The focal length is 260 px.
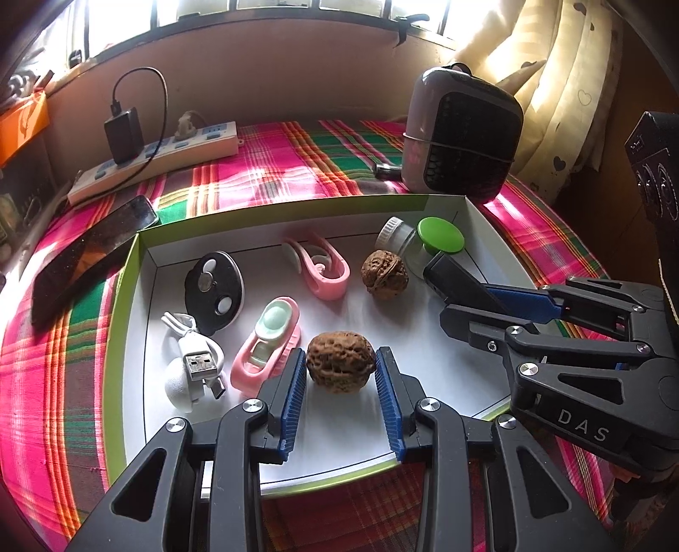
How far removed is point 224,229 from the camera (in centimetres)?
15.0

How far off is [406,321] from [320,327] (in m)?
0.051

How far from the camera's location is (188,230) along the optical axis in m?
0.141

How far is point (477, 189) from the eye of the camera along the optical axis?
8.64 inches

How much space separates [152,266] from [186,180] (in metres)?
0.137

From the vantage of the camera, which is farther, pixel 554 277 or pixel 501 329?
pixel 554 277

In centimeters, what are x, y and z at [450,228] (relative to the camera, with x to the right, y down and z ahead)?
(7.4, -4.0, 16.0)

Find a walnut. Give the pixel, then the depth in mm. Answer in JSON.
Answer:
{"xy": [340, 367], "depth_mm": 105}

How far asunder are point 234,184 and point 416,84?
193 millimetres

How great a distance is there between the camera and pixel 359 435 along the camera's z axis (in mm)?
110

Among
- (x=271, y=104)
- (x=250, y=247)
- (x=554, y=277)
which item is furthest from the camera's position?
(x=271, y=104)

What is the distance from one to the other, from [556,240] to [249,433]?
1.200ft

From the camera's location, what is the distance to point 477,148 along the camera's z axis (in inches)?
7.32

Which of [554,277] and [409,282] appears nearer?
[409,282]

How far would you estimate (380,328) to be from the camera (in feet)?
0.481

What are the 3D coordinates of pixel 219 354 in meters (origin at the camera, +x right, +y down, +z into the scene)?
(-0.053, 0.029, 0.105)

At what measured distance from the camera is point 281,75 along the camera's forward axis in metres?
0.326

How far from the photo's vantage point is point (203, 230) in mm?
145
